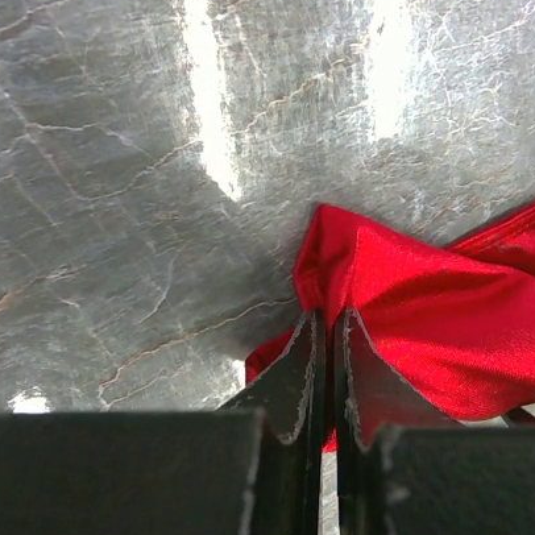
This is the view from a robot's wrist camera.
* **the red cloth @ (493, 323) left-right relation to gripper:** right
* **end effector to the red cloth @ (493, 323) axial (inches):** 0.8
